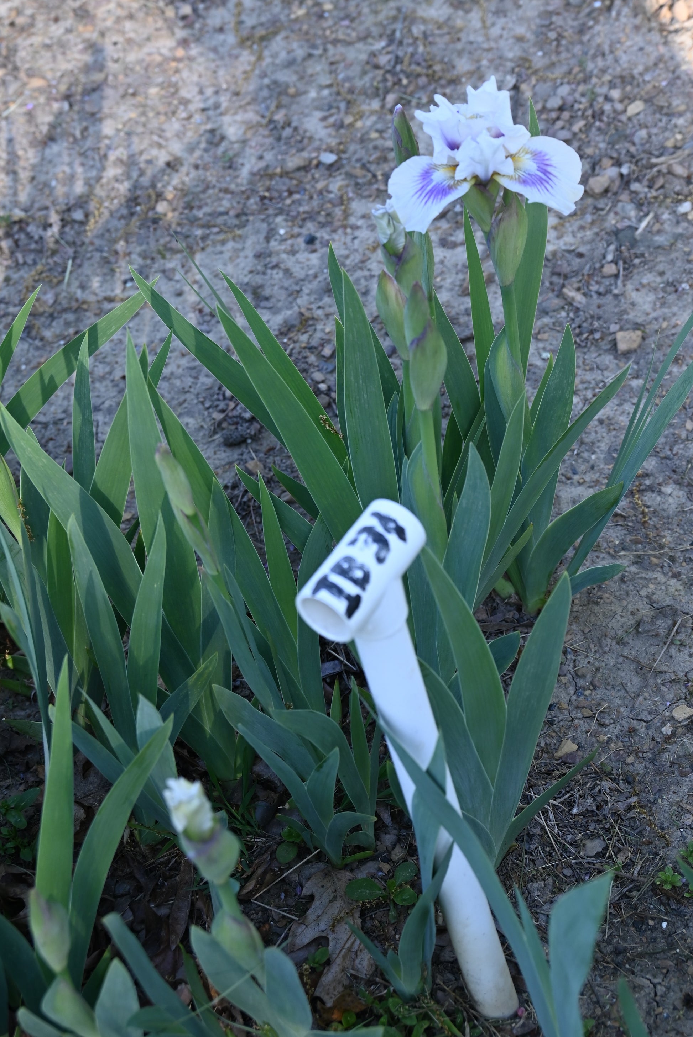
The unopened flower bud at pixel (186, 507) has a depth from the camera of 20 inches.
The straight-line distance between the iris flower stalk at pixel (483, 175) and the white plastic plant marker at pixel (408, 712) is 11 inches.
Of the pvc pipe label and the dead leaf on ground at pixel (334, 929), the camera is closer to the pvc pipe label.
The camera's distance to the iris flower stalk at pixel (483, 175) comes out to 23 inches.
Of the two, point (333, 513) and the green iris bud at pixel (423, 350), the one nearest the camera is the green iris bud at pixel (423, 350).
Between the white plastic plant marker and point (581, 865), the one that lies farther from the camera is point (581, 865).
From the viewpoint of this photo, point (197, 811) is 16 inches away.
